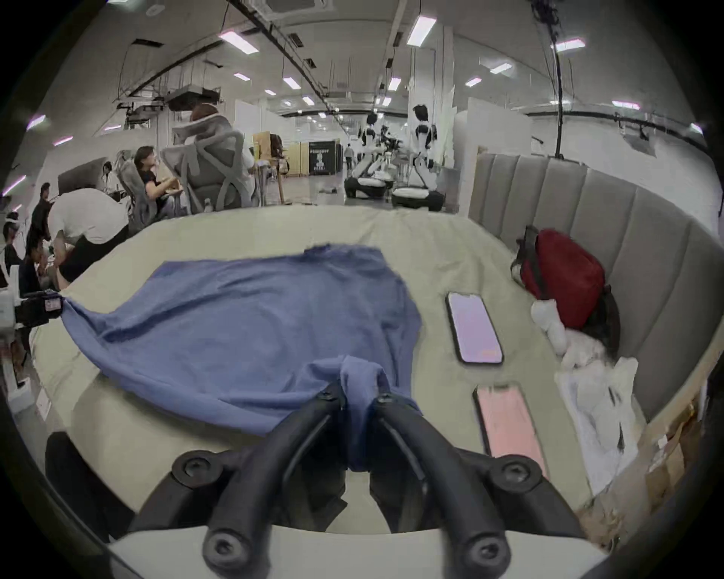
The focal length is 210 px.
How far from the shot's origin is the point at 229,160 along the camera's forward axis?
0.85 m

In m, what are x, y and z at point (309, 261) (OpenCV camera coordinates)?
(-0.117, -0.064, 0.462)

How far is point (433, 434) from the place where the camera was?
61 millimetres

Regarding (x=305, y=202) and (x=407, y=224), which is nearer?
(x=407, y=224)

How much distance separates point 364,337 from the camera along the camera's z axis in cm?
29.3

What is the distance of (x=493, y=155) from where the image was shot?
675mm

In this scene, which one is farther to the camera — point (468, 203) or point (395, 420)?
point (468, 203)

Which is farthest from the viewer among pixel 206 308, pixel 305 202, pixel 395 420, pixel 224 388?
pixel 305 202

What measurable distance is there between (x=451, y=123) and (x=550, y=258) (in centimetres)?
351.0

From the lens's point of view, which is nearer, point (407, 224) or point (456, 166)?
point (407, 224)

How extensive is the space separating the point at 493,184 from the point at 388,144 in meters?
2.53

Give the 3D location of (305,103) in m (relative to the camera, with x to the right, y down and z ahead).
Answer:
(-1.882, -6.230, 5.233)

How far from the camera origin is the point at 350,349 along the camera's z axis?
27.7cm

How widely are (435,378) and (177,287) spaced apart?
0.54 meters

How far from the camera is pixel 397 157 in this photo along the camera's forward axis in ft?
10.30

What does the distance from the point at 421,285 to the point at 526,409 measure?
29.6 cm

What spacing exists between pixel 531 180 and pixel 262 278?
2.689ft

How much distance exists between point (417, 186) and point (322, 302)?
309.8 cm

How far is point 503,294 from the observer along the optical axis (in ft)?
1.34

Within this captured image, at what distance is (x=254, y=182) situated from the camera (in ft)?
3.88

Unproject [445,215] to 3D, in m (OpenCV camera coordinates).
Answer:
(0.397, -0.352, 0.934)

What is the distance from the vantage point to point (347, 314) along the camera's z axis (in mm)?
333

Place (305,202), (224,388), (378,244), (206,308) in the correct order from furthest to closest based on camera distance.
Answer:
(305,202) → (378,244) → (206,308) → (224,388)
